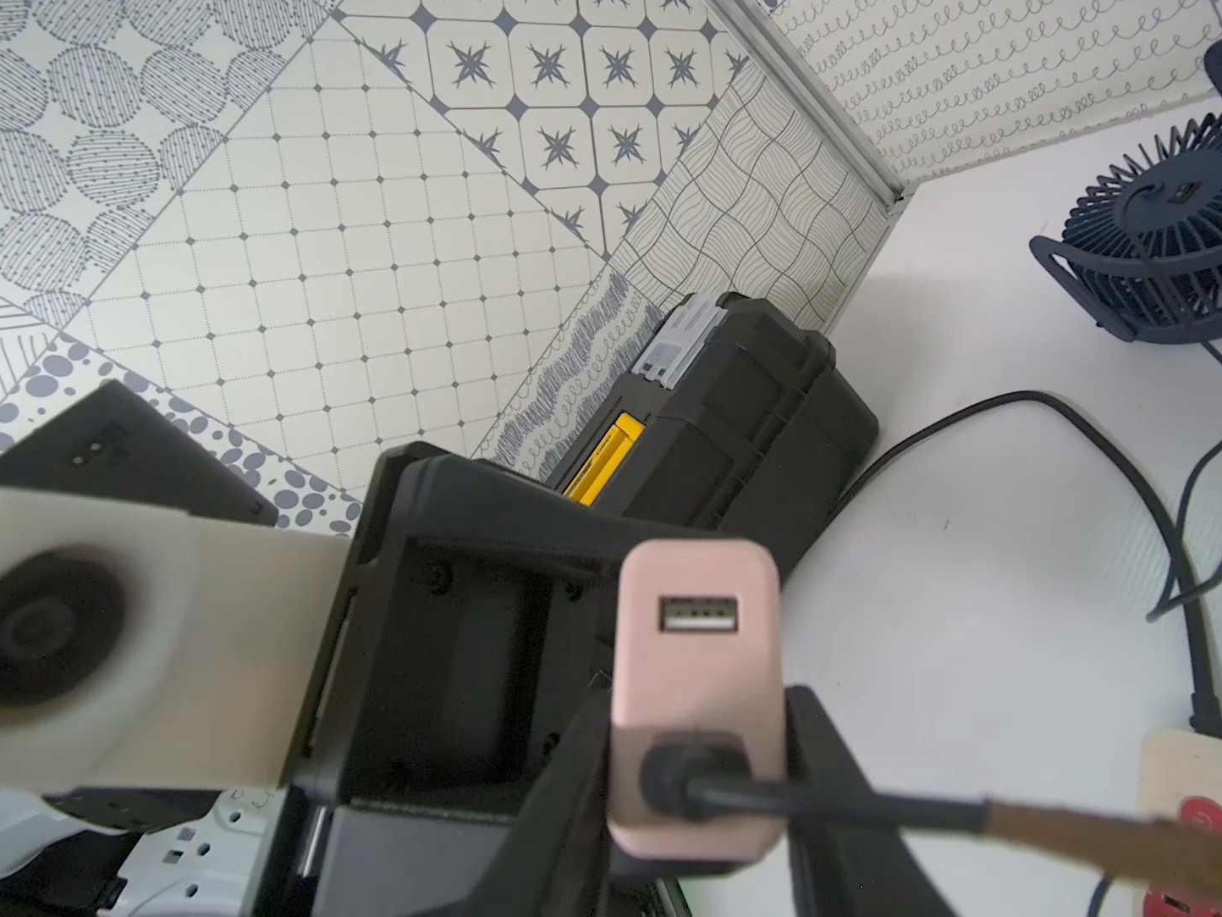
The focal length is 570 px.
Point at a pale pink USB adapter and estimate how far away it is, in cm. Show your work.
Pixel: (698, 590)
Opposite edges: (612, 697), (783, 702)
Apparent size = √((783 − 612)² + (702 − 697)²) = 171 px
True size ≈ 2.4 cm
Distance from the camera = focal length × true size / apparent size = 570 × 2.4 / 171 = 8.0 cm
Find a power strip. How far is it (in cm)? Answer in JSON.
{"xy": [1212, 784], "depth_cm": 23.1}
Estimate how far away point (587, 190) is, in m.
0.663
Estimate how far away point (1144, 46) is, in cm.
48.4
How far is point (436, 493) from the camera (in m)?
0.131
